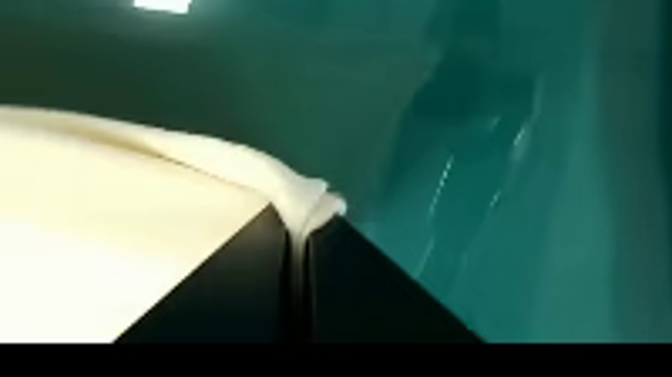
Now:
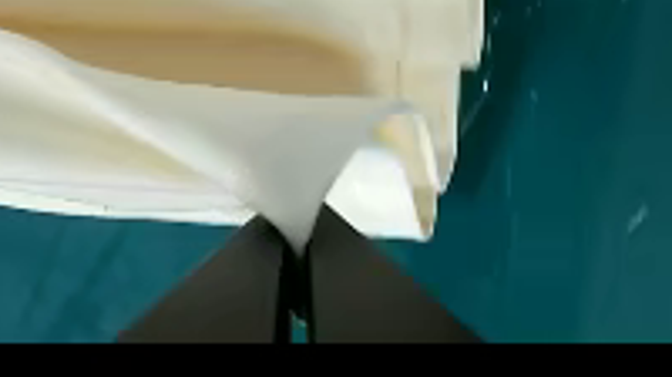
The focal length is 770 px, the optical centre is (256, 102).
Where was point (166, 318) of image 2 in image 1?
on the gripper
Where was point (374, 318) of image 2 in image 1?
on the gripper
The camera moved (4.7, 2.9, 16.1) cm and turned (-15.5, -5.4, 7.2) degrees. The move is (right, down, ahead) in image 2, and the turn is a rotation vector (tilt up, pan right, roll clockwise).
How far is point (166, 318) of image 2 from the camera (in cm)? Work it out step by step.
In image 1: it moves with the camera, so can't triangulate
Depth by eye ≈ 11.0 cm
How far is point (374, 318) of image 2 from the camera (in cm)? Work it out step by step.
In image 1: it moves with the camera, so can't triangulate
Depth by eye ≈ 11.2 cm
